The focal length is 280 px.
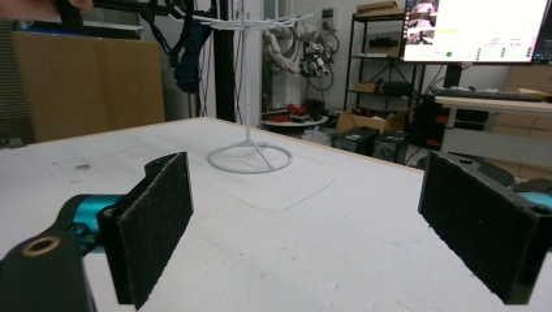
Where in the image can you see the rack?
[248,85]

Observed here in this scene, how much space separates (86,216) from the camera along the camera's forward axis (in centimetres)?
6.8

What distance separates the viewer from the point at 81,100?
1.601 metres

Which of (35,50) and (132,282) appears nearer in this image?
(132,282)

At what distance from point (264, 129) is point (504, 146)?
220.5 centimetres

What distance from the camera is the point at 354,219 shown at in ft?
0.982

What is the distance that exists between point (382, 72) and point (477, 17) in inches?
68.51

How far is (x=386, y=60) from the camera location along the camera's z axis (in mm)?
3010

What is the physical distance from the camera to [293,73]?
298.7cm

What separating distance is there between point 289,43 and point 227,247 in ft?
9.765

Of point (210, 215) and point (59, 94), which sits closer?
point (210, 215)

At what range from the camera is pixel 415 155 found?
242.8 centimetres

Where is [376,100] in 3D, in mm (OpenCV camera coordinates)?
(1110, -603, 3108)

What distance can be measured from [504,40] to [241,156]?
1.555m

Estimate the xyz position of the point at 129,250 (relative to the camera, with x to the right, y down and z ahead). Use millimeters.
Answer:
(-32, 21, 62)

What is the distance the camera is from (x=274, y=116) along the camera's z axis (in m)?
3.188

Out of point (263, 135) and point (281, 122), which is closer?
point (263, 135)

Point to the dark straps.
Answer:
[185, 44]

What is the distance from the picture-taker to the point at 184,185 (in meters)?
0.094
